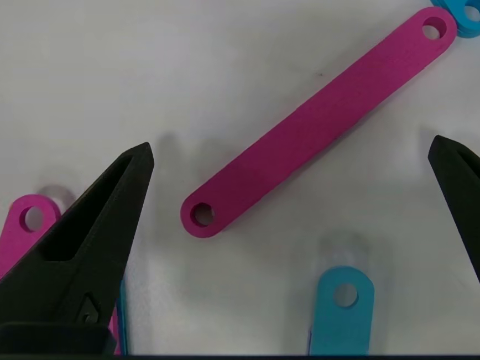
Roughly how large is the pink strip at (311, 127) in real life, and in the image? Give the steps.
Real size ~ 12.8 cm
Edges: (185, 228), (451, 16)
Size in pixels = sqrt((451 - 185)**2 + (228 - 16)**2) = 340 px
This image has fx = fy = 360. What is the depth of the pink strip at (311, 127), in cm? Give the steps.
Depth = focal length * real size / size in pixels = 360 * 12.8 / 340 = 13.6 cm
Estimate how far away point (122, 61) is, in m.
0.149
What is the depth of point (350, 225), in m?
0.139
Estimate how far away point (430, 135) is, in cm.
14.0
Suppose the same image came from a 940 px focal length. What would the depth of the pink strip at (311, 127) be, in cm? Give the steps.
Depth = focal length * real size / size in pixels = 940 * 12.8 / 340 = 35.4 cm
